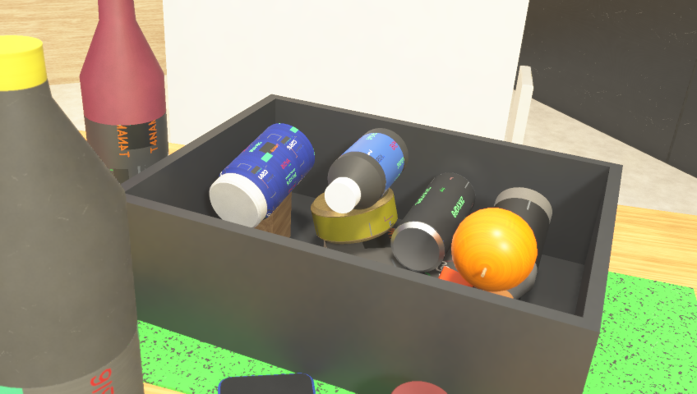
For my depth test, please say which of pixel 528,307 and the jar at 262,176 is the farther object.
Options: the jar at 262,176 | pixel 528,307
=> the jar at 262,176
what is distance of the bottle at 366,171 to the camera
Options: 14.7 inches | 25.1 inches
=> 25.1 inches
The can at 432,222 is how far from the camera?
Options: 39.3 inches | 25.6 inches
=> 25.6 inches
